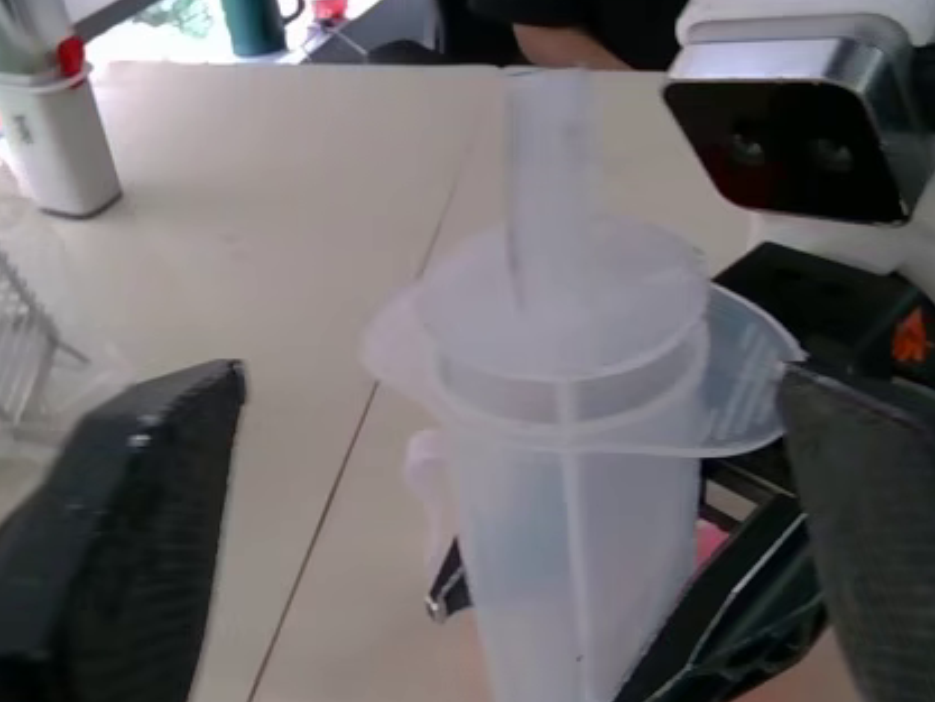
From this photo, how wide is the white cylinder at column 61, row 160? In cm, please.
Best guess: 6.1 centimeters.
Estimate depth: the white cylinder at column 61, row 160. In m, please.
Around 0.577 meters.
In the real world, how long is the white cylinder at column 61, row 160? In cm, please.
9.2 centimeters or so.
